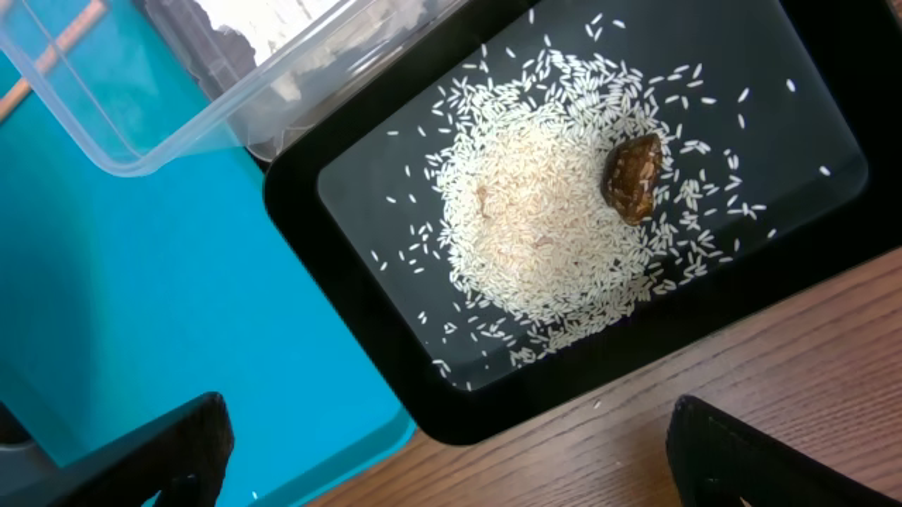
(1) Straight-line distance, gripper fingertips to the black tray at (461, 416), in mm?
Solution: 192mm in a straight line.
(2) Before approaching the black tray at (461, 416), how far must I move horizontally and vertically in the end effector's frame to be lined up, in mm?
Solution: It's 8mm right and 133mm down.
